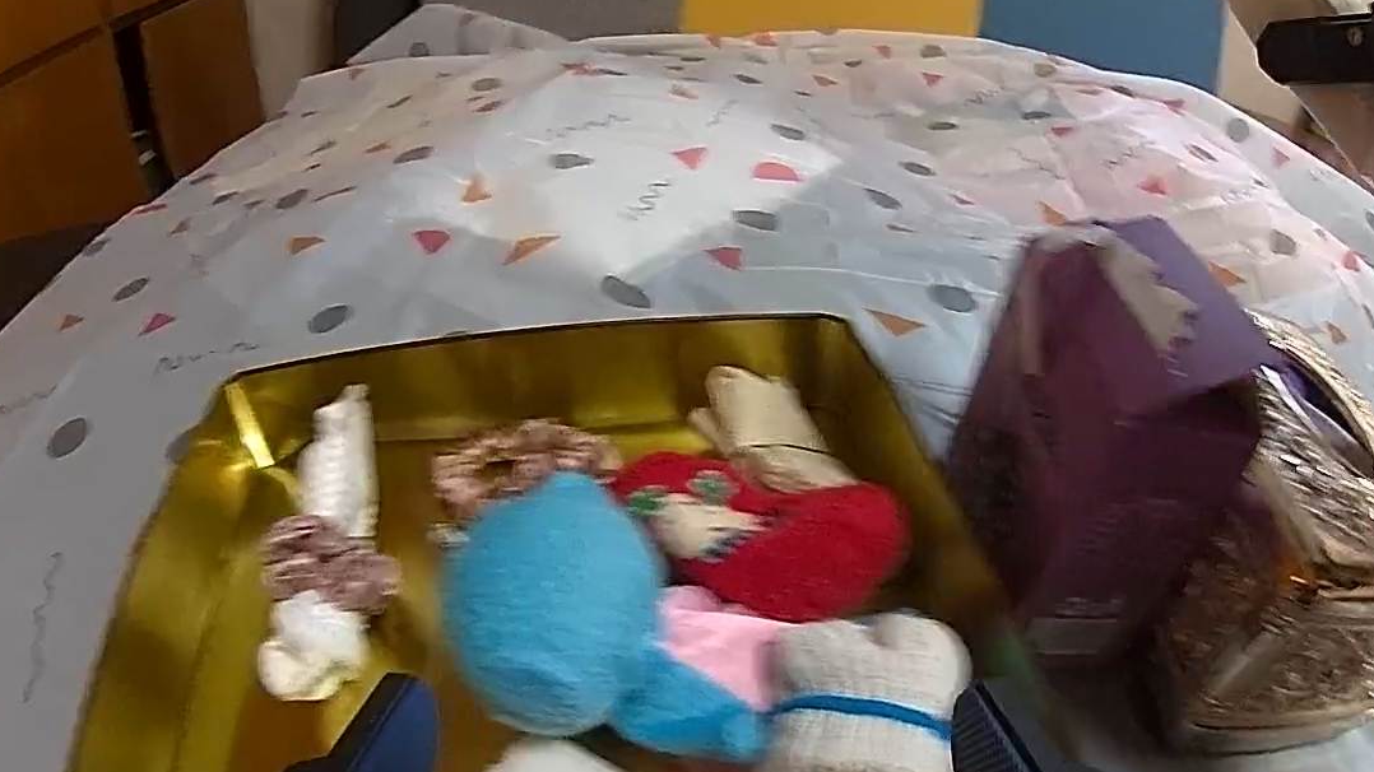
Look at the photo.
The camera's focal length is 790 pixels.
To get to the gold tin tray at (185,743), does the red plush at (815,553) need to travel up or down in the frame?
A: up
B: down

B

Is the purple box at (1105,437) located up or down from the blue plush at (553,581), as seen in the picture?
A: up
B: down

A

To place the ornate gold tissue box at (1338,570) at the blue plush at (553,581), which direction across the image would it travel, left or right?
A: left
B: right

A

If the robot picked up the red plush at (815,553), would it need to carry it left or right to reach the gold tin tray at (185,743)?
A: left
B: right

A

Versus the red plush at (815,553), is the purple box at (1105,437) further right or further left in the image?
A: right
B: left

A

